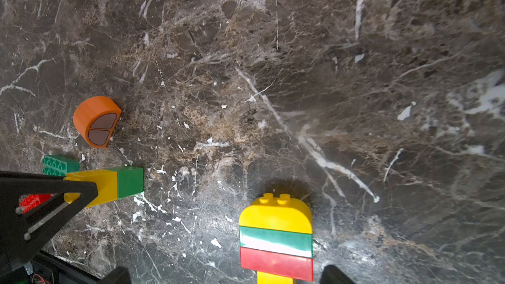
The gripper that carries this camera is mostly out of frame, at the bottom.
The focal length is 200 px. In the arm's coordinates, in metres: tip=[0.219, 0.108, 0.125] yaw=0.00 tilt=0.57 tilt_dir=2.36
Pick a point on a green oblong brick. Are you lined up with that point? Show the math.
Green oblong brick: pixel (294, 243)
Where the gripper would land: (268, 218)
Gap right in the picture ~ 0.022 m
Gap up in the picture ~ -0.018 m
Picture right, in the arm's axes = (cos(yaw), sin(yaw)) = (cos(0.00), sin(0.00)) = (1.000, 0.000)
Picture up, in the arm's axes = (-sin(yaw), cos(yaw)) = (0.000, 1.000)
Move = gap right * picture right + gap up * picture up = 0.022 * (1.000, 0.000) + (-0.018) * (0.000, 1.000) = (0.022, -0.018) m
Target = tip + move = (0.219, 0.108) + (0.022, -0.018) = (0.241, 0.090) m
Distance to move = sqrt(0.022**2 + (-0.018)**2) = 0.028 m
Lined up (within 0.02 m)? 0.028 >= 0.02, so no
